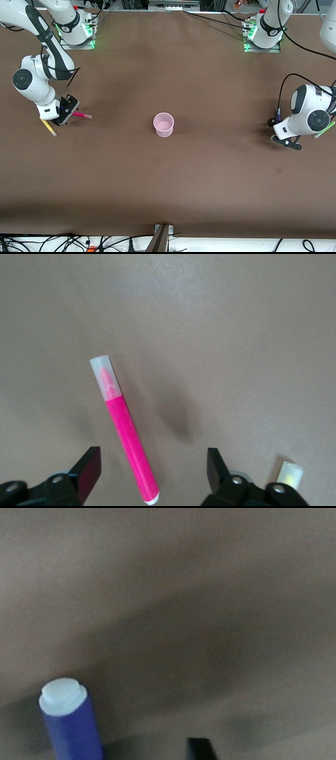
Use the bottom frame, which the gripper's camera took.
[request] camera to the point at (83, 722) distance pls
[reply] About 14.7 centimetres from the camera.
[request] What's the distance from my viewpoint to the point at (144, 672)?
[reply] Looks like 15.1 centimetres.
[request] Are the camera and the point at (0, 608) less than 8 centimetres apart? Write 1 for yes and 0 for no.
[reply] 0
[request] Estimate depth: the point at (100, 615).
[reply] Close to 14.0 centimetres.
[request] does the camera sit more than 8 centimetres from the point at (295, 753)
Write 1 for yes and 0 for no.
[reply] 1
